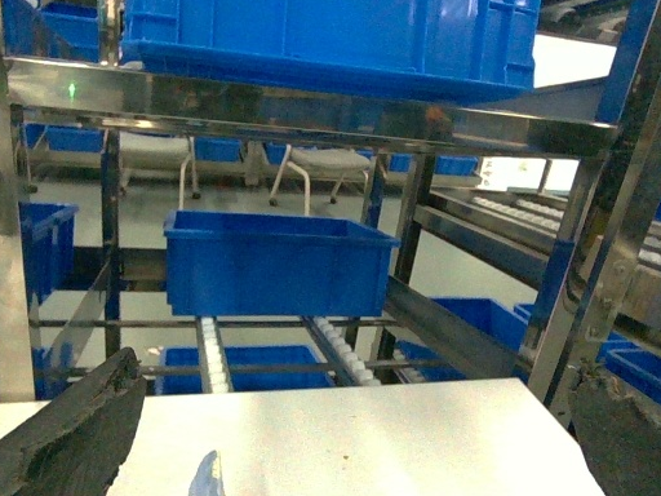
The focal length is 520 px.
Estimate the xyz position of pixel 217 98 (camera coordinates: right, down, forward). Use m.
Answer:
(-0.102, -0.135, 0.462)

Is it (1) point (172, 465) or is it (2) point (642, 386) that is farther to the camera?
(2) point (642, 386)

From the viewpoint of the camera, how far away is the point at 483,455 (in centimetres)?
56.2

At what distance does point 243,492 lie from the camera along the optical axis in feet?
1.557

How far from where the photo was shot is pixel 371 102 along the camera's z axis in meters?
0.500

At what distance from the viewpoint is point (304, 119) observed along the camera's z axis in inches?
19.25

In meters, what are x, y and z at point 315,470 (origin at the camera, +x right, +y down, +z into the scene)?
(-0.015, 0.221, 0.509)

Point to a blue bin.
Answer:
(276, 258)

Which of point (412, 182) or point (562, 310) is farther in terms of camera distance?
point (412, 182)

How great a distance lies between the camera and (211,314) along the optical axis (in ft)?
3.389

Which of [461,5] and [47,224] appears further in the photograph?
[47,224]

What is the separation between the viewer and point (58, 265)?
1.093m

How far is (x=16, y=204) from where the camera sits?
1.506 feet

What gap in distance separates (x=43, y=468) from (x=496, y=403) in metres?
0.664

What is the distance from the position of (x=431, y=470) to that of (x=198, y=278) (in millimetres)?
621

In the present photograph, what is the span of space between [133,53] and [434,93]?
291 millimetres

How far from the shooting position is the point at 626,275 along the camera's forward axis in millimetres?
697

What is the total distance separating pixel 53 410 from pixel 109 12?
1161 millimetres
